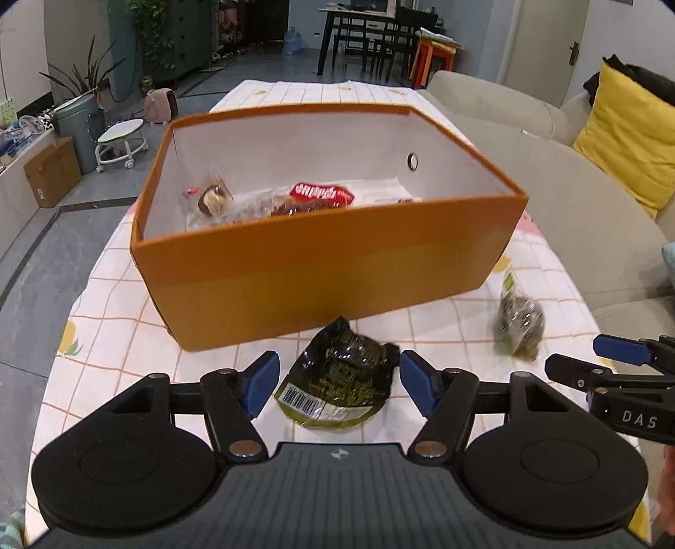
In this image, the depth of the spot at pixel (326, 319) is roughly 25.0 centimetres.
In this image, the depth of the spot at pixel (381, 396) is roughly 19.9 centimetres.
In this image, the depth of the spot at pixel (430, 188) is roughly 35.7 centimetres.
